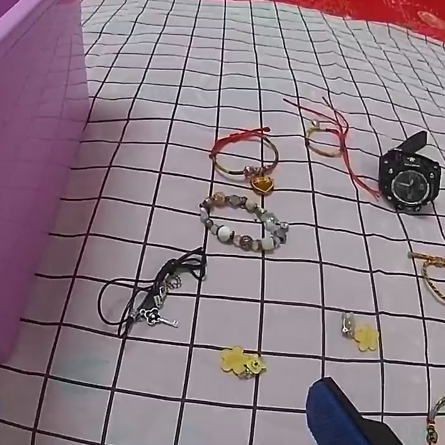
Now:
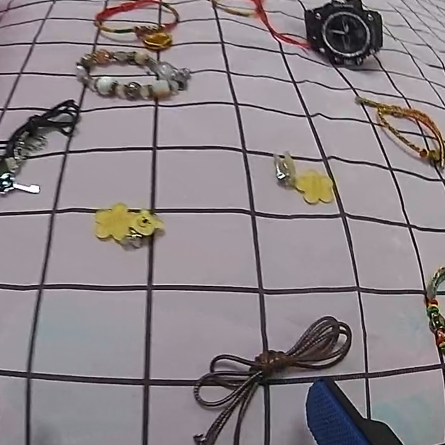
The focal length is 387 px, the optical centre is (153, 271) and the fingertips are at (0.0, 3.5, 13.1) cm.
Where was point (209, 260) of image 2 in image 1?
[293, 391]
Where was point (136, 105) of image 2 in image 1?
[248, 256]
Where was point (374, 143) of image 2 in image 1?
[415, 296]
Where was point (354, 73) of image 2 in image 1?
[412, 219]
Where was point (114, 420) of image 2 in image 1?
out of view
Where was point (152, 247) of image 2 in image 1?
[257, 379]
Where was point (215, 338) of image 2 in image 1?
[291, 443]
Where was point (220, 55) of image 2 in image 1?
[311, 206]
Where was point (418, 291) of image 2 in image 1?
[423, 414]
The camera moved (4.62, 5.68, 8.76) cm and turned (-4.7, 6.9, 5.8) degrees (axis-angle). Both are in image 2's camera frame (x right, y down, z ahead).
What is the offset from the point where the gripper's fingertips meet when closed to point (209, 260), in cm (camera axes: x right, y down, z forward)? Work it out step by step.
In image 1: (293, 391)
Lens distortion: too large to triangulate
Depth by eye ~ 16.8 cm
Right of the camera = (x - centre x) * depth / focal length = (209 - 153) * 16.8 / 387 = 2.4 cm
Down from the camera = (y - centre y) * depth / focal length = (260 - 271) * 16.8 / 387 = -0.5 cm
Offset = (right, down, depth) - fingertips = (2.4, -0.5, 16.8) - (0.0, 3.5, 13.1) = (2.4, -4.0, 3.7) cm
If I closed now, would that point be between the fingertips? no
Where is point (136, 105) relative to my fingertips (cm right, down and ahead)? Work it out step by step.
In image 1: (248, 256)
Lens distortion: too large to triangulate
Depth by eye ~ 21.5 cm
Right of the camera ~ -1.0 cm
Down from the camera ~ -9.8 cm
Offset = (right, down, depth) - fingertips = (-1.0, -9.8, 21.5) - (0.0, 3.5, 13.1) = (-1.0, -13.3, 8.4) cm
If I closed now, would that point be between the fingertips? no
